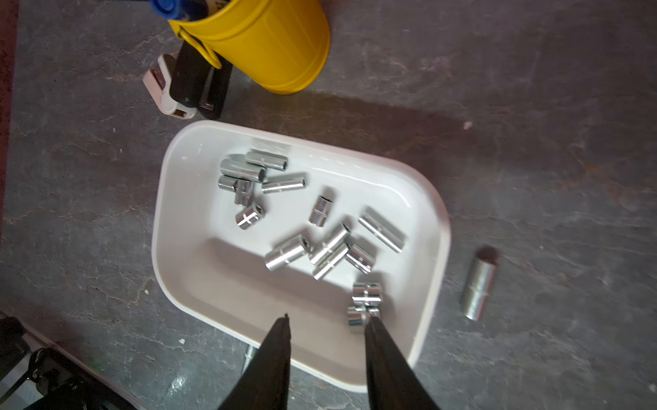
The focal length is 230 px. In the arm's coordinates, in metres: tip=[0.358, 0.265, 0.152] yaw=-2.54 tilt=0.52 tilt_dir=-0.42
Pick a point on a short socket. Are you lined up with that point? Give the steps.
Short socket: at (358, 316)
Where the gripper would land: (365, 255)
Offset right in the picture ≈ -0.006 m
Offset up in the picture ≈ -0.054 m
Picture right, in the arm's axes = (cos(yaw), sin(yaw)) = (cos(-2.54), sin(-2.54)) = (-0.824, -0.566)
Picture up, in the arm's axes = (-sin(yaw), cos(yaw)) = (0.566, -0.824)
Move = offset right × picture right + offset up × picture up = -0.006 × (-0.824, -0.566) + (-0.054) × (0.566, -0.824) = (-0.026, 0.048) m
New position = tip + move = (0.358, 0.265) + (-0.026, 0.048) = (0.332, 0.313) m
Length of the move = √((-0.026)² + 0.048²) = 0.055 m
Lined up (within 0.02 m)? 0.055 ≥ 0.02, so no
